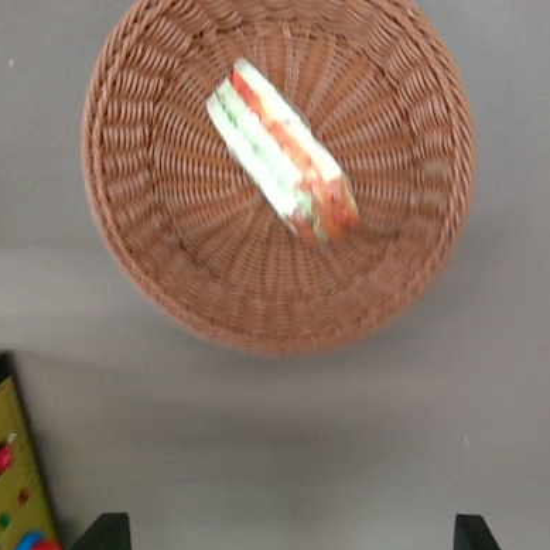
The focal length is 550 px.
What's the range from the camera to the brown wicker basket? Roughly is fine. The brown wicker basket sits about 43 centimeters away.
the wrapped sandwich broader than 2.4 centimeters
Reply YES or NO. YES
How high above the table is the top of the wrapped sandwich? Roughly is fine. Its top is 12 centimeters up.
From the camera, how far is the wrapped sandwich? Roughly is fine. About 35 centimeters.
